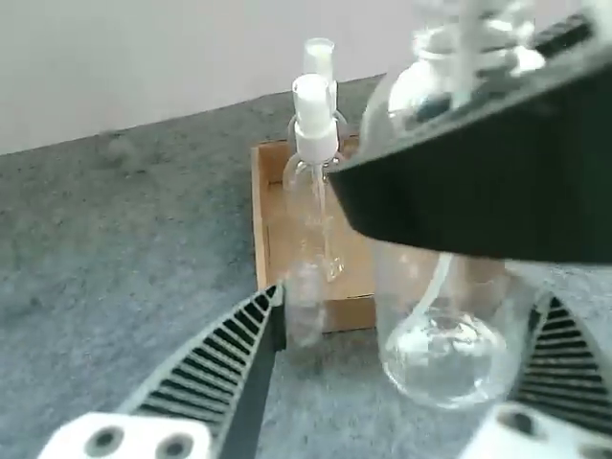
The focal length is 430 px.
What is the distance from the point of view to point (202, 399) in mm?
85

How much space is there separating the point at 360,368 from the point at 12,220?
298 millimetres

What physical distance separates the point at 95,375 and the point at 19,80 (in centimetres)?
28.0

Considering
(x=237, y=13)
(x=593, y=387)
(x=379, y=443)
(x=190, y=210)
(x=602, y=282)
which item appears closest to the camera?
(x=593, y=387)

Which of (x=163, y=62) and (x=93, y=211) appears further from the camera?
(x=163, y=62)

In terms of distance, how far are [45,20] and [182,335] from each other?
11.23 inches

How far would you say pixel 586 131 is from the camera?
0.157ft

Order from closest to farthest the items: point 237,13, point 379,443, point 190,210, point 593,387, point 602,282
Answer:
point 593,387
point 379,443
point 602,282
point 190,210
point 237,13

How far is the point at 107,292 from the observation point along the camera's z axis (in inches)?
11.84

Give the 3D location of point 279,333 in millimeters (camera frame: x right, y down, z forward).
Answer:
(-8, 30, 124)

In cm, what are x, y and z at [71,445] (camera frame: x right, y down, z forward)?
(-3.8, 3.5, 7.0)

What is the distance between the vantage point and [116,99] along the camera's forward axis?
418 millimetres

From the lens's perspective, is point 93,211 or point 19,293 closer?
point 19,293

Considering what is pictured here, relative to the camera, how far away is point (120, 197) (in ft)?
1.196

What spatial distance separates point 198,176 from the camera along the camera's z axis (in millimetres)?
381

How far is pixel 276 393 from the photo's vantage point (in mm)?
250

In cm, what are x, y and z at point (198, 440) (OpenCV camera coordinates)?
(-1.8, 3.5, 7.1)

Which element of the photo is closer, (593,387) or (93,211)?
(593,387)

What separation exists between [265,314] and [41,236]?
294 millimetres

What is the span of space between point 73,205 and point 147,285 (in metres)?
0.115

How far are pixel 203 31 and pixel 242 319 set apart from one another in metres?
0.355

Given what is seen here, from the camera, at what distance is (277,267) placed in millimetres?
318

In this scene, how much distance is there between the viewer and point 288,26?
41.4cm
